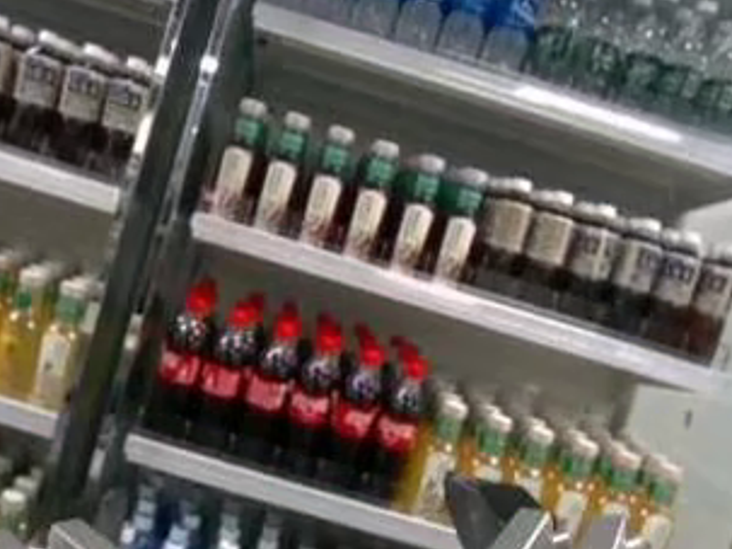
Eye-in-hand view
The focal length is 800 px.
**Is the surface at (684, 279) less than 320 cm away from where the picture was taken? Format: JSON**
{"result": true}

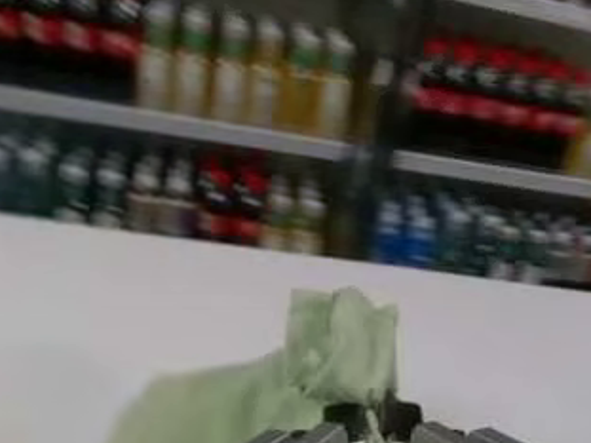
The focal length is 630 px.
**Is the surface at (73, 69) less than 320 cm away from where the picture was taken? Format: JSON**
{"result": true}

